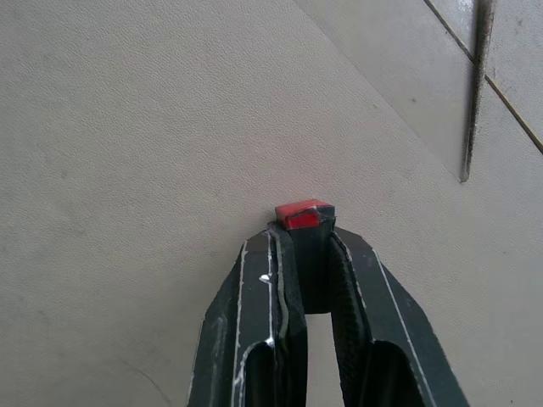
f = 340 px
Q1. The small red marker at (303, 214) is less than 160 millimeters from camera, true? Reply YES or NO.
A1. YES.

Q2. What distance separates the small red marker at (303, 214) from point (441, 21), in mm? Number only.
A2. 85

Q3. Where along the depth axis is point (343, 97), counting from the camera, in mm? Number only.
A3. 107

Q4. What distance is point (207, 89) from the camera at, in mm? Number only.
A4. 99

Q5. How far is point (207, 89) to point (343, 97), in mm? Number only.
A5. 43

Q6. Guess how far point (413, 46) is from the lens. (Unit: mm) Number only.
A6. 110

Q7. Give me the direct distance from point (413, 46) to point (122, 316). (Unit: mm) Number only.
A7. 126

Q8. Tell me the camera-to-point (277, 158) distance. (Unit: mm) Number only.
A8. 104

